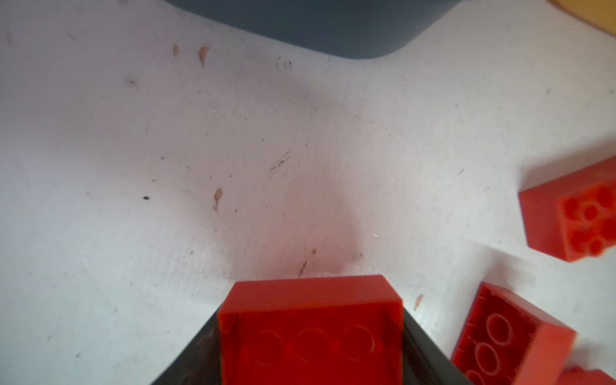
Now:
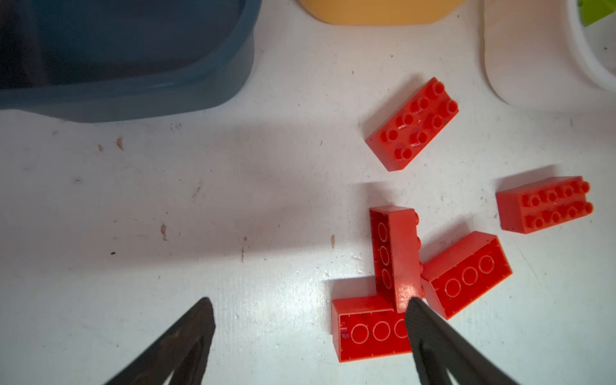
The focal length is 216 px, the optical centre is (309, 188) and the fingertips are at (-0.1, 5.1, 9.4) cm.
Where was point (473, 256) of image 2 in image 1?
out of view
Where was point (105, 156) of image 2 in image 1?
[177, 63]
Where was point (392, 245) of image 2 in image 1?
[525, 364]
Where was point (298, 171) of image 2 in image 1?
[415, 196]
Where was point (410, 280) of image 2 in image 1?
out of view
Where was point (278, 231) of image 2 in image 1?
[356, 260]
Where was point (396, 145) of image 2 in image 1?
[582, 226]
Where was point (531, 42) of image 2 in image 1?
out of view
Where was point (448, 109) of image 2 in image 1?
out of view
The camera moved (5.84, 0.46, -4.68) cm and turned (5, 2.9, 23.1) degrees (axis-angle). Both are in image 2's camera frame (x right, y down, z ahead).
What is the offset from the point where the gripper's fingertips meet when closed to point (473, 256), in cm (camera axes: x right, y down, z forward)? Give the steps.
Match in image 1: out of view, so can't triangulate
Estimated depth ≈ 16.6 cm
Right of the camera ≈ 12.6 cm
Down from the camera ≈ 4.9 cm
From the fingertips = (right, down, depth) − fingertips = (12.6, 4.9, 16.6) − (-0.1, 5.1, 9.4) = (12.7, -0.2, 7.2) cm
Between the fingers? no
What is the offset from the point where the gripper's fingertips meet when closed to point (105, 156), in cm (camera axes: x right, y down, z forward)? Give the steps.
Match in image 1: (177, 63)
Lens distortion: small, but non-square pixels can throw off triangulation
Estimated depth ≈ 14.7 cm
Right of the camera = (x − centre x) × depth ÷ focal length = (105 − 309) × 14.7 ÷ 216 = -13.9 cm
Down from the camera = (y − centre y) × depth ÷ focal length = (156 − 188) × 14.7 ÷ 216 = -2.2 cm
From the fingertips = (right, down, depth) − fingertips = (-13.9, -2.2, 14.7) − (-0.1, 5.1, 9.4) = (-13.8, -7.3, 5.3) cm
Between the fingers? no
